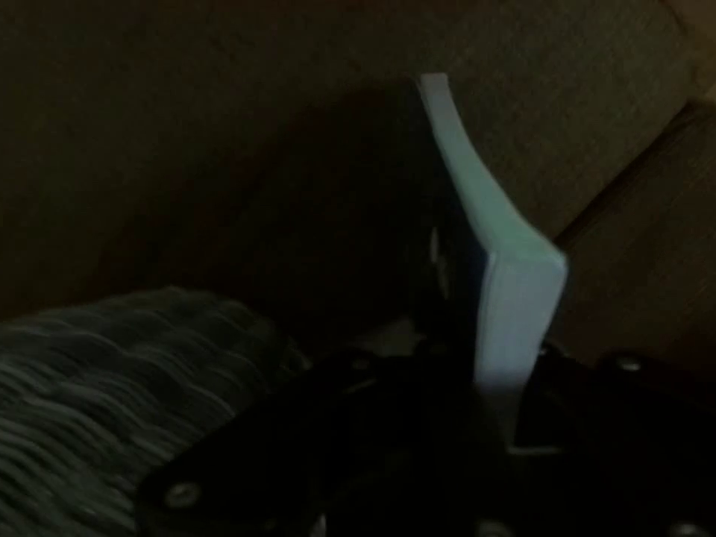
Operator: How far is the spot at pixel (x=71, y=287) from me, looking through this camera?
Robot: 39.0 centimetres.
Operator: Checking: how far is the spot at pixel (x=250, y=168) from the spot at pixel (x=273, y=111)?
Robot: 3.9 centimetres.
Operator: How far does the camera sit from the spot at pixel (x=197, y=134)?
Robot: 35.4 centimetres.
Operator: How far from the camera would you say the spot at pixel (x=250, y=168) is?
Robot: 35.3 centimetres.
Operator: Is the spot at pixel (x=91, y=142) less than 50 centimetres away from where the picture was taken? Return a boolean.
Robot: True
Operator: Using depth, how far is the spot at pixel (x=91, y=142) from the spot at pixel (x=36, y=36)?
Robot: 7.7 centimetres.
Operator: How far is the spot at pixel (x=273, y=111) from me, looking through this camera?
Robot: 34.2 centimetres.
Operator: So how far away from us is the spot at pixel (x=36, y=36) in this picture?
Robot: 36.2 centimetres.
